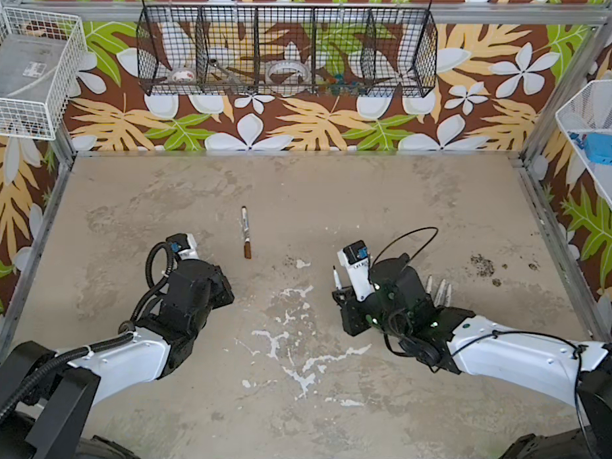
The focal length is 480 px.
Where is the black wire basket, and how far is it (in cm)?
(258, 41), 98.3 cm
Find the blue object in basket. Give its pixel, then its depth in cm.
(602, 148), 87.3 cm
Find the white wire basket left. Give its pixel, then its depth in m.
(15, 74), 0.869 m
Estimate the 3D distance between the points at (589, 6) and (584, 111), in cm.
22.4
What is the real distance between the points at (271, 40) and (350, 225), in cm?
43.4
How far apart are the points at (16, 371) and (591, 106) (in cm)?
114.7
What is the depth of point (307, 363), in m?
0.89
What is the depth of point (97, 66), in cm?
106.3
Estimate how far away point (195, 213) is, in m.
1.11
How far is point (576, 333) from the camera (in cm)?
94.3
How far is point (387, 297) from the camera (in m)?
0.69
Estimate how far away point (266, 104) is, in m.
1.15
